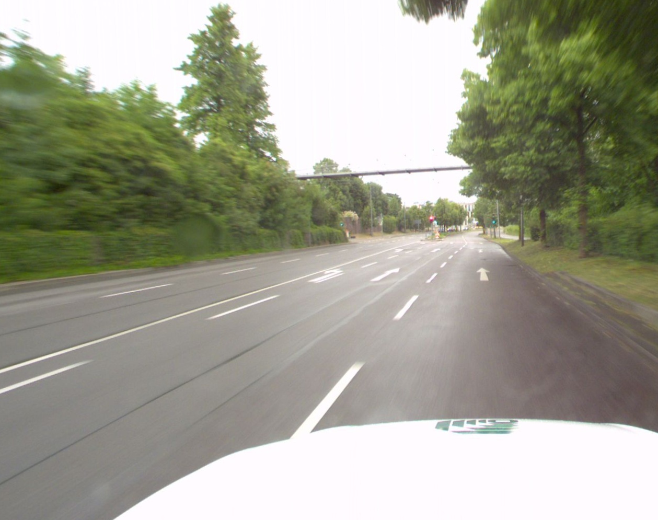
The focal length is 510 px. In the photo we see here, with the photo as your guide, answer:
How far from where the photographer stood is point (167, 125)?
86.6 ft

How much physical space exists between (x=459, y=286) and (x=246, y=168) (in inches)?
910

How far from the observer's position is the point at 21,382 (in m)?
6.55

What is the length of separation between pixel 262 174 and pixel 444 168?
16374 mm

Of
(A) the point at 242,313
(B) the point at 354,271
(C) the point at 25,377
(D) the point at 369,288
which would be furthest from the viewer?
(B) the point at 354,271

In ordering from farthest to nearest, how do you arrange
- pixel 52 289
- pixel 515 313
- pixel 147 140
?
pixel 147 140
pixel 52 289
pixel 515 313

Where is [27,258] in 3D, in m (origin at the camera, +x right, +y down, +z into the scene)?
(-8.09, -0.14, 17.41)

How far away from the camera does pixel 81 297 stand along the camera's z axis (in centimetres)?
1451

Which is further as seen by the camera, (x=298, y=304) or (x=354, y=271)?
(x=354, y=271)

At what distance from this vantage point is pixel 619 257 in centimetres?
1298

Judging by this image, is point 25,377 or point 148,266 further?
point 148,266

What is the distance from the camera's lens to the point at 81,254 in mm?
19354

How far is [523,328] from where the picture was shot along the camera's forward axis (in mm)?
7352

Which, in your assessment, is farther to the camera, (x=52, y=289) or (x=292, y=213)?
(x=292, y=213)

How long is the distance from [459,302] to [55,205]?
14.7 meters

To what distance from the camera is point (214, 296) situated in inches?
547

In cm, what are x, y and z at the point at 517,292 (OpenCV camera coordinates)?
(455, 82, 1159)

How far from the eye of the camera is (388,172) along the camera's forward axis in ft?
149

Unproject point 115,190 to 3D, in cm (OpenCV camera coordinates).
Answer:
(-738, -262, 2149)

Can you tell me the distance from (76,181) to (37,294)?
7.08 meters

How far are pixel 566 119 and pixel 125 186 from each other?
1670 centimetres

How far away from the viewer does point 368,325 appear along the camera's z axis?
8394mm

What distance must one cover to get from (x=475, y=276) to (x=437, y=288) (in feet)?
12.0
